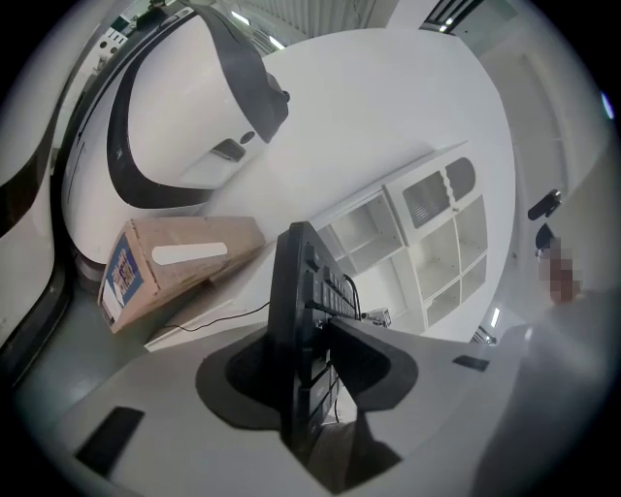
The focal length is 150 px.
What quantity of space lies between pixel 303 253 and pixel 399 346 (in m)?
0.075

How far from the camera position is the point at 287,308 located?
7.9cm

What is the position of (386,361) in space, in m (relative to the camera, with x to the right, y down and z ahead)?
(0.034, 0.050, 0.050)

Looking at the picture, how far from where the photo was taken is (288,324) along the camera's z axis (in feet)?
0.245

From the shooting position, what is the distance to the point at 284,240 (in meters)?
0.098

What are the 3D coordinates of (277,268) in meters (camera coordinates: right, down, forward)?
(-0.020, 0.013, 0.092)

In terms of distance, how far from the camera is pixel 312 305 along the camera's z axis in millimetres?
90

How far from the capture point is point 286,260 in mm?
93

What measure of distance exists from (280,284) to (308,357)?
0.149 feet

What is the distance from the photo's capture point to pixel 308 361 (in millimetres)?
71

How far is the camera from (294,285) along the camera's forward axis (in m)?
0.085

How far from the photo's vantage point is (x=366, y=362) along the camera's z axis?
0.063 meters

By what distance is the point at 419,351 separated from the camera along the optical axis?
48 mm

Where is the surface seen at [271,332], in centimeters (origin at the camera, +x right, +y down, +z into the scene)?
(-2.1, 4.7, 7.4)
